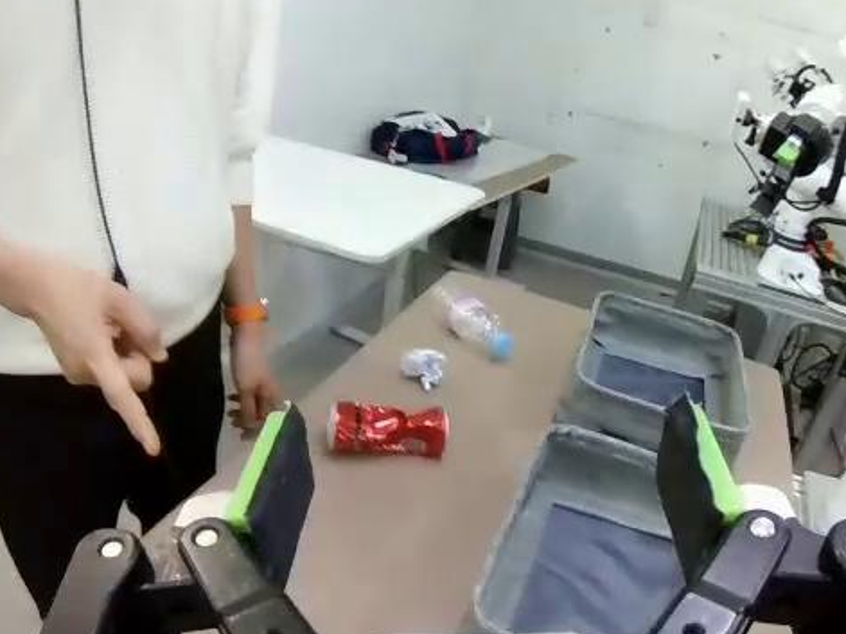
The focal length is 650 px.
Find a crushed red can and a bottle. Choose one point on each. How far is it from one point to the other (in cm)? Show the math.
Crushed red can: pixel (360, 428), depth ≈ 65.0 cm
Bottle: pixel (467, 317), depth ≈ 92.3 cm
Gap in the image plane ≈ 14.8 cm
Depth gap = 92.3 − 65.0 = 27.3 cm
Straight-line distance = √(gap in the image plane² + depth gap²) = √(14.8² + 27.3²) = 31.1 cm
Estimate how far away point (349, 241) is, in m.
1.208
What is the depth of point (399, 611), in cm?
48.6
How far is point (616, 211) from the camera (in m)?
3.696
